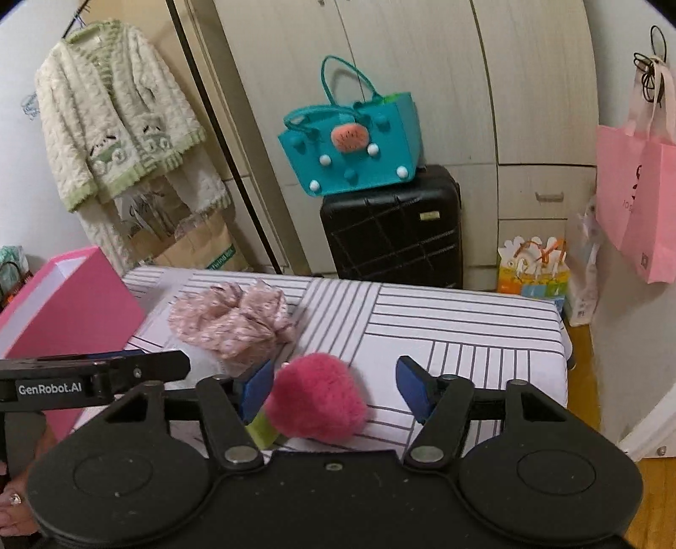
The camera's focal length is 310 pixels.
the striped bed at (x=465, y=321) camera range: 224 millimetres.
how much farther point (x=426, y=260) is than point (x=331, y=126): 140 millimetres.
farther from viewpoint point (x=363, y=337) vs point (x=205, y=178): Point (x=205, y=178).
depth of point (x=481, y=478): 45 millimetres.
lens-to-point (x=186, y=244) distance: 1062 millimetres.
